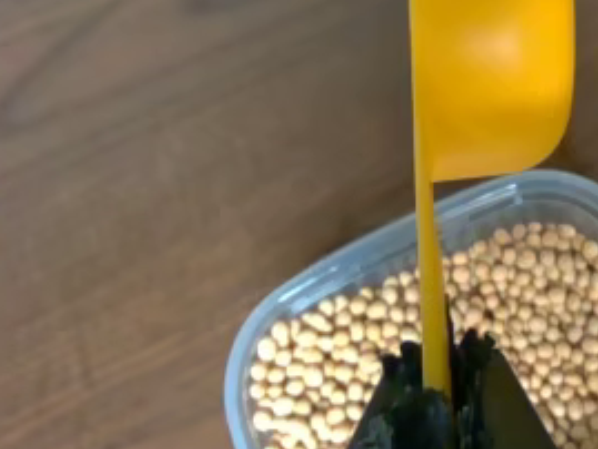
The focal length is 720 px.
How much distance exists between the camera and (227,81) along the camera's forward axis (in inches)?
15.60

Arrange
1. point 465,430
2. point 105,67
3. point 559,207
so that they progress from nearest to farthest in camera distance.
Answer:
point 465,430
point 559,207
point 105,67

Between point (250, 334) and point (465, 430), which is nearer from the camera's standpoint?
point (465, 430)

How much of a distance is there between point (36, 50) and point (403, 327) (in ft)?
0.95

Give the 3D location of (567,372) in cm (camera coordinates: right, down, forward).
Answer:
(10.2, 5.7, 26.7)

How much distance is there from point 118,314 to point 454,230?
0.598 feet

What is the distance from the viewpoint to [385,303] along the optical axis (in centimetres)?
27.3

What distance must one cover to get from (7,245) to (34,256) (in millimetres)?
18

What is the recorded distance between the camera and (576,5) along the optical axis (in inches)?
13.71

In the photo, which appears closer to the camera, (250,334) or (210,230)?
(250,334)

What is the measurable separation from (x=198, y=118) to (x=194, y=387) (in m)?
0.14

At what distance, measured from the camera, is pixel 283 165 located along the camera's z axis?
371 mm

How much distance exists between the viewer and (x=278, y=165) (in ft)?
1.22

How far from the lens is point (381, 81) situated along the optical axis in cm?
36.9

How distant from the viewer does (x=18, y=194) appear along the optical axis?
1.353ft

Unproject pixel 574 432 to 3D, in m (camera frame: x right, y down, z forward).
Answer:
(0.101, 0.076, 0.256)

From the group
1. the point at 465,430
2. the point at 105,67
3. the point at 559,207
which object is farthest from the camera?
the point at 105,67

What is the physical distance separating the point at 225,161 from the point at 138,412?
0.412 feet

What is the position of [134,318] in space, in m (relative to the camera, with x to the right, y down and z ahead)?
(-0.076, 0.044, 0.370)

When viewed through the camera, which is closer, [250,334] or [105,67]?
[250,334]

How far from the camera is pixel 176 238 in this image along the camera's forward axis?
376 millimetres

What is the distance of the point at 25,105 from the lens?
16.92 inches

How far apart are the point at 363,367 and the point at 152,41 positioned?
0.798ft
